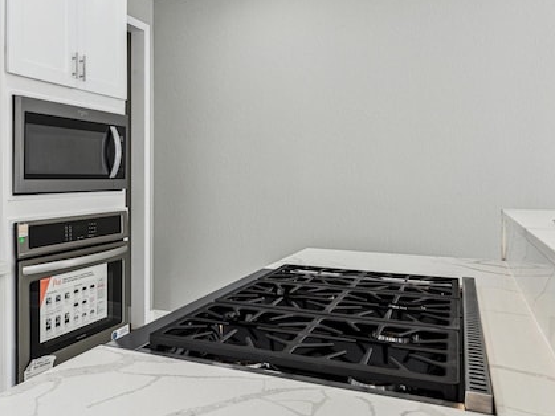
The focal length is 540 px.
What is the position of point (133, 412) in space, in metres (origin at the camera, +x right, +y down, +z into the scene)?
(-0.18, 0.25, 0.66)

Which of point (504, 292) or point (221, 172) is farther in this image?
point (221, 172)

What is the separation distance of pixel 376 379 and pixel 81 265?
73.7 inches

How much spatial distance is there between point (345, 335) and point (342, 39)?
8.99 ft

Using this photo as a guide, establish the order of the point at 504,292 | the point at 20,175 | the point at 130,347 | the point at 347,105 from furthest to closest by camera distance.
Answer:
the point at 347,105 → the point at 20,175 → the point at 504,292 → the point at 130,347

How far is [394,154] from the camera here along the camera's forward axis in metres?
3.28

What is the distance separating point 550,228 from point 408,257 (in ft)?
2.40

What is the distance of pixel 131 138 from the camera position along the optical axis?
12.5 ft

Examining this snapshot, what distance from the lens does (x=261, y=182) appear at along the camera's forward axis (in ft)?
11.8

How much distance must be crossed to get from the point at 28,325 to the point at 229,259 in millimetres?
1802

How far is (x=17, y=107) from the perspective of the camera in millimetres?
2000

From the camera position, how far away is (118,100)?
270 centimetres

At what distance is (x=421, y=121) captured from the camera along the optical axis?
3218 mm

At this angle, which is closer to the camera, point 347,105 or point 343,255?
point 343,255

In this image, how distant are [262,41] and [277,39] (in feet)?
0.34

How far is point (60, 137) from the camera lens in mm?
2234

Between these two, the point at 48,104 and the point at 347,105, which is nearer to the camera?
the point at 48,104

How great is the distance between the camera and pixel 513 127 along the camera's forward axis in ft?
10.0

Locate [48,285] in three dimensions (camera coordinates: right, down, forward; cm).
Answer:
(-94, 32, 215)

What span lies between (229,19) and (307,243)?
63.2 inches

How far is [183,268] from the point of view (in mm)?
3839

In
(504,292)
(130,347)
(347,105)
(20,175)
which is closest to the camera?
(130,347)

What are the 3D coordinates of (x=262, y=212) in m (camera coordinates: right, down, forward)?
(-0.10, 0.03, 3.60)
